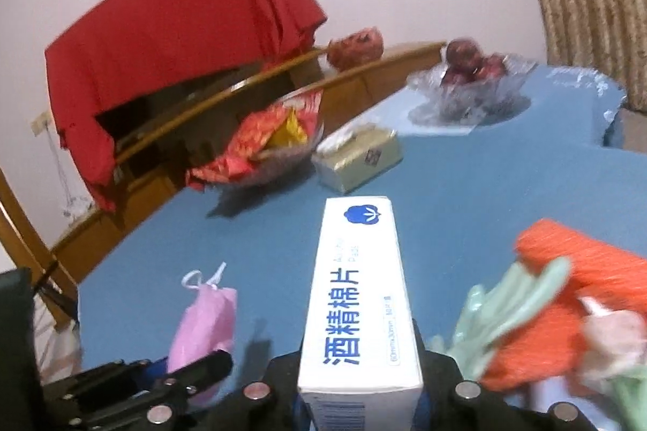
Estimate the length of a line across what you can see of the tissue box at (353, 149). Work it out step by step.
True span ≈ 8.5 cm
Opposite edges: (342, 130), (371, 177)
Span in pixels = sqrt((371 - 342)^2 + (177 - 130)^2) = 55 px
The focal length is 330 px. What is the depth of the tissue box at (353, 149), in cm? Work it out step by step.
Distance = focal length * true span / span in pixels = 330 * 8.5 / 55 = 51.0 cm
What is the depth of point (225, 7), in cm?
95.7
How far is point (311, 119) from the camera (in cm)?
61.5
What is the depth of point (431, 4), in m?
1.479
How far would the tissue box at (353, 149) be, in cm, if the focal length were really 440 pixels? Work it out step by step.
Distance = focal length * true span / span in pixels = 440 * 8.5 / 55 = 68.0 cm
